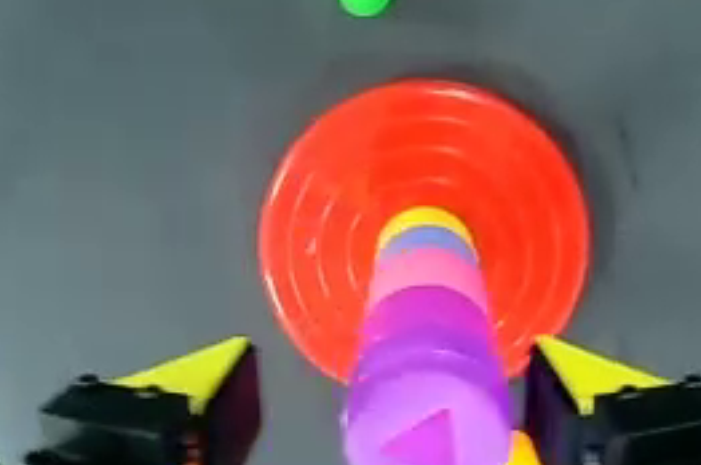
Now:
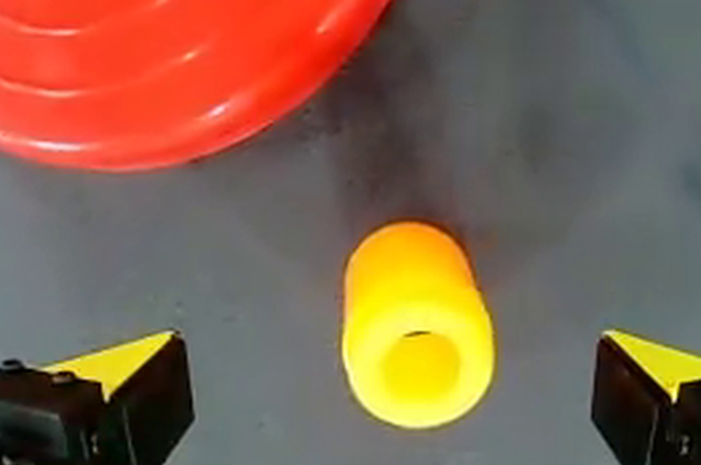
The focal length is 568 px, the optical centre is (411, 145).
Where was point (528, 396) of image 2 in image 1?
out of view
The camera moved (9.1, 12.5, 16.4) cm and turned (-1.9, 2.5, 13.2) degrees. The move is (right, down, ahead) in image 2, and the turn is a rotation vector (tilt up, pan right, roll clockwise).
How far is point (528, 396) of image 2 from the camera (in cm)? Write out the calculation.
In image 1: out of view, so can't triangulate
Depth by eye ≈ 14.7 cm
